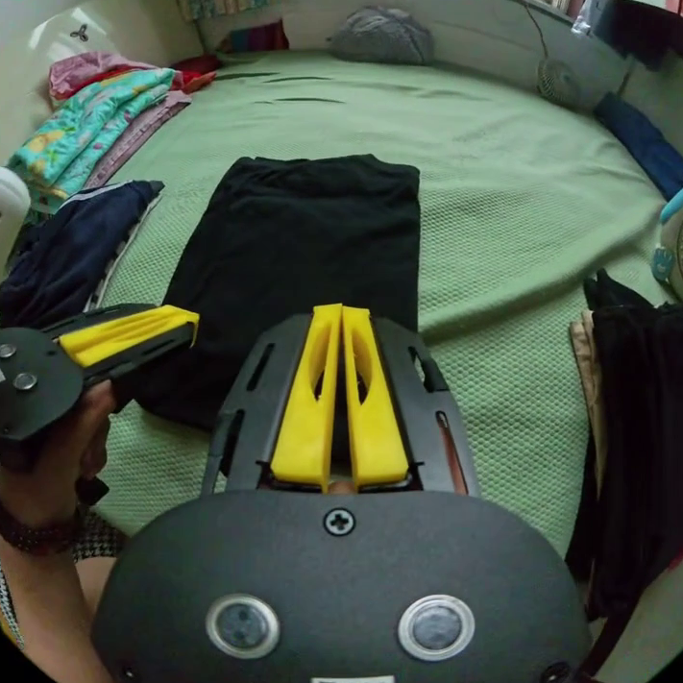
Estimate the camera's range to point (475, 199). Tell me briefly. -> I'd estimate 314 mm.
What distance is point (486, 397) from the camera at? Tell me briefly. -> Its depth is about 226 mm.
Which is the more distant of point (433, 341) and point (530, 232)? Tell me briefly. -> I'd go with point (530, 232).
Taking depth into account, what's the distance between point (433, 341) and point (530, 232)? Tell me briefly. -> 235 mm
What's the distance from my viewpoint to point (571, 377)? Tell me briefly. -> Approximately 224 mm.
how far apart point (204, 445) and point (141, 451)
Tell me briefly. -> Straight line: 81 mm.
distance from camera to point (141, 451)? Tell me briefly. -> Point (141, 451) sits about 223 mm away.
